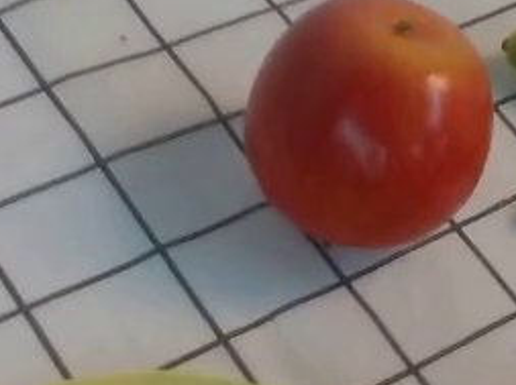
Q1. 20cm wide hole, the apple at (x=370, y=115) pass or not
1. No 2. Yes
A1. 2. Yes

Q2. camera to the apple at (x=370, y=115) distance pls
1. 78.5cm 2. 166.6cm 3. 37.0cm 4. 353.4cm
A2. 3. 37.0cm

